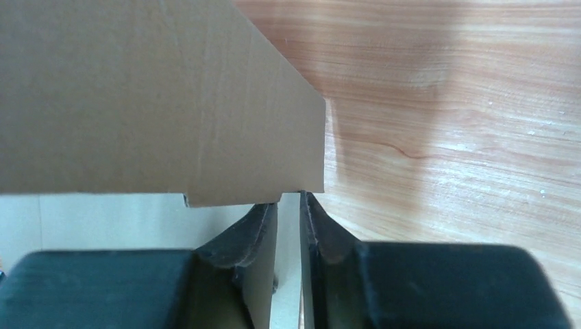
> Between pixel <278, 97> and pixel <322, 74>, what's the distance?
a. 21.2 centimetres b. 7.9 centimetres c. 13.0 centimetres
b.
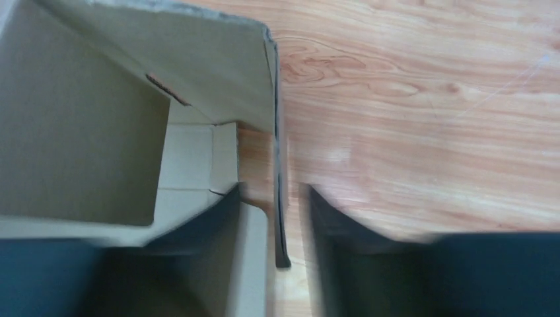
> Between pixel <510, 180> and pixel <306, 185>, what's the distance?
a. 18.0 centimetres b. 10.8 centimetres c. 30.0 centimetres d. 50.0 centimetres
a.
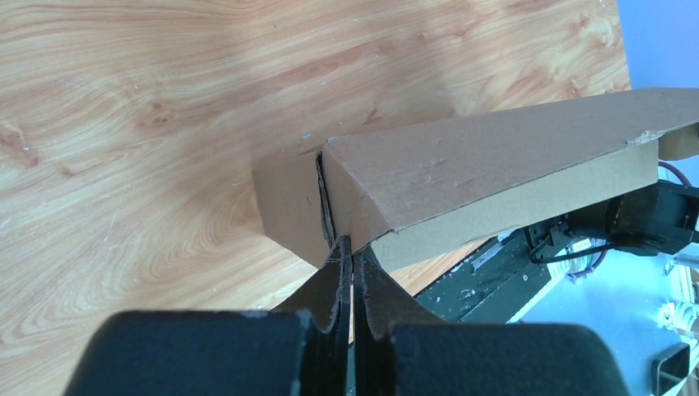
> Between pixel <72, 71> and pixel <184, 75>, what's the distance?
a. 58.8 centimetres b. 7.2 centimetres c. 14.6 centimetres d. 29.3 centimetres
b.
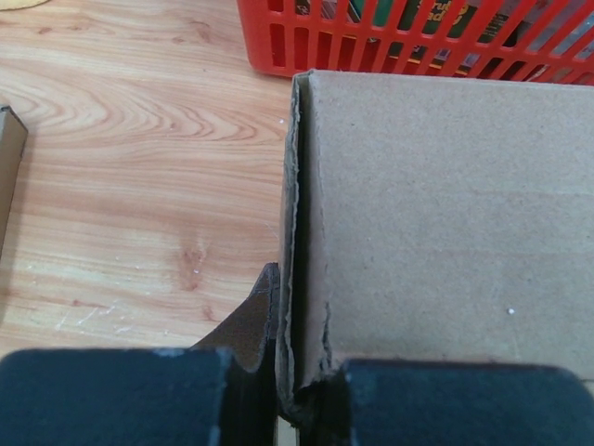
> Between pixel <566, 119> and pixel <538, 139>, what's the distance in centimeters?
1.2 centimetres.
